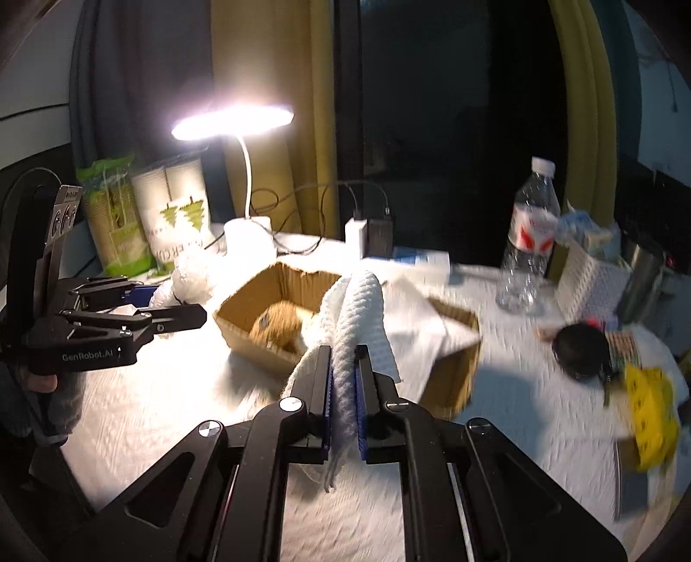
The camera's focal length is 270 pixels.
Need depth of pixel (x=383, y=151) from the camera. (in inches) Leave out the unit.
30
Report the depth value at pixel (x=551, y=379). (in inches) Leave out the unit.
9
Can you tell how far pixel (x=170, y=409) is from the camera? (in inches) Leave out the unit.
9
Looking at this photo, is pixel (x=391, y=56) or pixel (x=528, y=382) farther from where the picture was taken?
pixel (x=391, y=56)
Work out how far pixel (x=391, y=56) is from pixel (x=383, y=151). (in inches) Leave out the unit.
13
